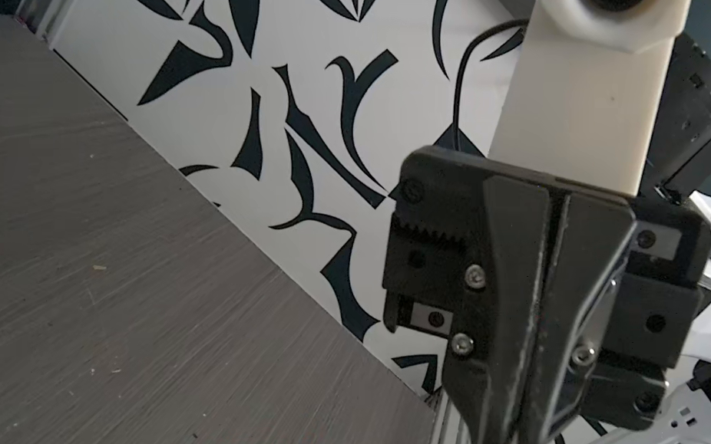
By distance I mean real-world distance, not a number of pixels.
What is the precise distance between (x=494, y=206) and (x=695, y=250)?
0.071 m

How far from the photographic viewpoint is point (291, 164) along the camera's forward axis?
77.1 centimetres

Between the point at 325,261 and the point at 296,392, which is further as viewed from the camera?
the point at 325,261

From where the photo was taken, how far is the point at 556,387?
9.7cm

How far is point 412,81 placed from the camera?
0.687 metres

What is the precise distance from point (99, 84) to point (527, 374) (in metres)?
0.844

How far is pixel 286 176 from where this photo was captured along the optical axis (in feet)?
2.553

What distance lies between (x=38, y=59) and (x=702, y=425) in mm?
824

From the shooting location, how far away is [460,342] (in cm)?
15.2

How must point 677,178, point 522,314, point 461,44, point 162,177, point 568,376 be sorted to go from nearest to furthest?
point 522,314, point 568,376, point 677,178, point 461,44, point 162,177

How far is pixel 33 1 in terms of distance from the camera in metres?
0.789

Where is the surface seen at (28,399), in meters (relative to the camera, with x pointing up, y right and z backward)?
(-0.126, -0.232, -0.430)

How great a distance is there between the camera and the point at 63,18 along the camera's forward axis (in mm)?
806

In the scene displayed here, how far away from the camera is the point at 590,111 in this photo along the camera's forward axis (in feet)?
0.474

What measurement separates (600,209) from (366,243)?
2.083ft

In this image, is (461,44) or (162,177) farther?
(162,177)

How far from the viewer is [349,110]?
724mm

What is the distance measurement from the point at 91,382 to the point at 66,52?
1.717ft

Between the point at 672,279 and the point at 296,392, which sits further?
the point at 296,392

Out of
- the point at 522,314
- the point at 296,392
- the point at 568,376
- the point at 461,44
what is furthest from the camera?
the point at 461,44

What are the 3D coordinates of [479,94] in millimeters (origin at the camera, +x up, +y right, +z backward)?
(152, 166, -663)

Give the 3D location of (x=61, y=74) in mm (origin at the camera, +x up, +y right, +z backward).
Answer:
(162, -343, -744)

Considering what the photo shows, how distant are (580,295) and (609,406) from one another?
6.5cm
